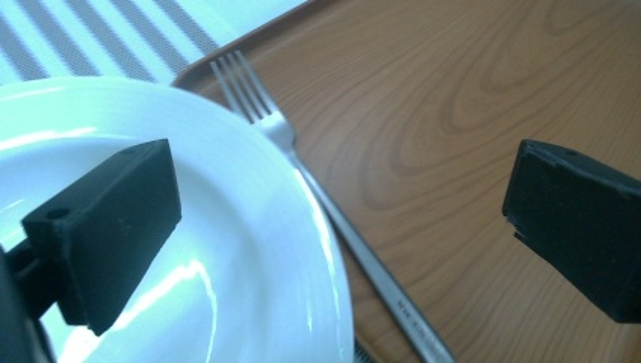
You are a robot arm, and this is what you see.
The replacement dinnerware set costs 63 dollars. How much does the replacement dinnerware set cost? The replacement dinnerware set costs 63 dollars.
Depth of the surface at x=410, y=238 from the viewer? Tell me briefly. Maybe 17.1 centimetres.
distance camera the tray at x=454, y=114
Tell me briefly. The depth is 20.7 centimetres.
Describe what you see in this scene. A shiny white plate and a metal fork lie on a brown surface with a wood-grain pattern and a raised edge. A striped white and grey surface shows in the top left corner. Two dark gripper jaws reach in from the left and right sides.
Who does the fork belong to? Can't tell from the photo.
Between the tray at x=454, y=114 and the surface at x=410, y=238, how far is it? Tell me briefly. Somewhere around 8.9 centimetres.
